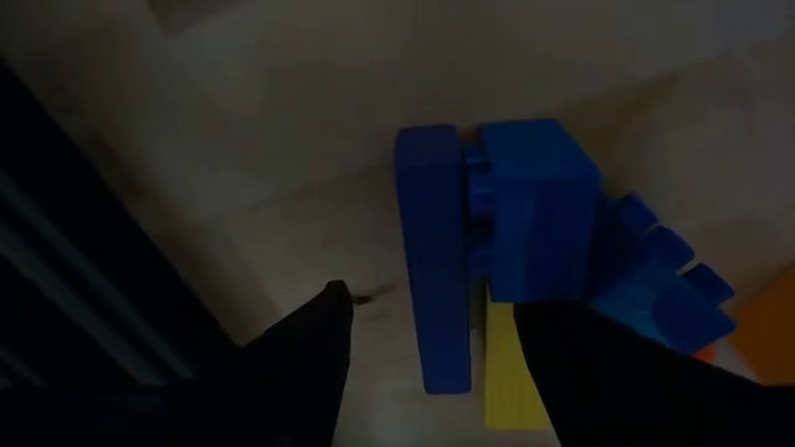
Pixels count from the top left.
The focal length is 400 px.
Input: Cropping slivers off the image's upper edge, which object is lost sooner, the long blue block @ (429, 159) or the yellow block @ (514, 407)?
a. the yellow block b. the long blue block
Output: b. the long blue block
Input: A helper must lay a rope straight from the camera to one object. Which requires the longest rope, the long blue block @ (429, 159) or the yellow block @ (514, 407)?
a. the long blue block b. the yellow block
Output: b. the yellow block
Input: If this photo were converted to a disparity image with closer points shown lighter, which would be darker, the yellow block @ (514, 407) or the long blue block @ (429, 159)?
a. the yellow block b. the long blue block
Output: a. the yellow block
